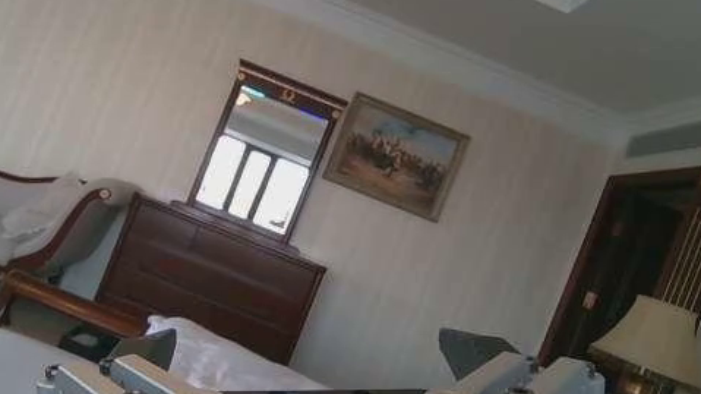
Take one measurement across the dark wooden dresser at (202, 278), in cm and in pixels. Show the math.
Physical size ≈ 112.3 cm
Edge pixels: (117, 244), (304, 319)
Apparent size = √((304 − 117)² + (319 − 244)²) = 201 px
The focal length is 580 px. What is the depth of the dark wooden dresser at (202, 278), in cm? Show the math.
Depth = focal length × physical size / apparent size = 580 × 112.3 / 201 = 324.0 cm
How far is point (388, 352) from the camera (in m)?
3.70
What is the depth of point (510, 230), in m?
3.73
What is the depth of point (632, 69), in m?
3.10
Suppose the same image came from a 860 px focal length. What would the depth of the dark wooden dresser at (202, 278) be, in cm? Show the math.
Depth = focal length × physical size / apparent size = 860 × 112.3 / 201 = 480.5 cm
